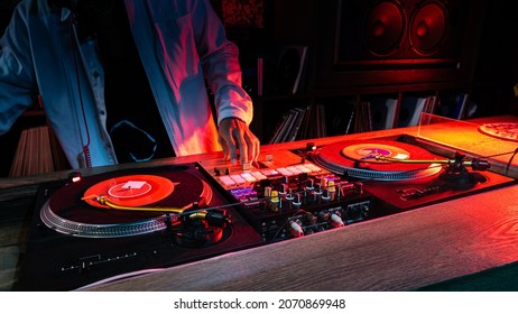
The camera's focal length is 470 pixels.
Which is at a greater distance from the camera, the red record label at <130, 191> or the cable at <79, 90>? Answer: The cable is the farther one.
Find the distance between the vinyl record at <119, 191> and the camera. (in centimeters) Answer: I'd estimate 89.2 cm.
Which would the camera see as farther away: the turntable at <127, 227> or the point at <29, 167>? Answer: The point at <29, 167>, it's more distant.
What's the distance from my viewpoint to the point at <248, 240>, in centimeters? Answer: It's roughly 77.2 cm from the lens.
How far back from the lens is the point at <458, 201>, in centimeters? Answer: It's roughly 91.5 cm from the lens.
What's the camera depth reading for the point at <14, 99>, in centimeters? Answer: I'd estimate 137.5 cm.
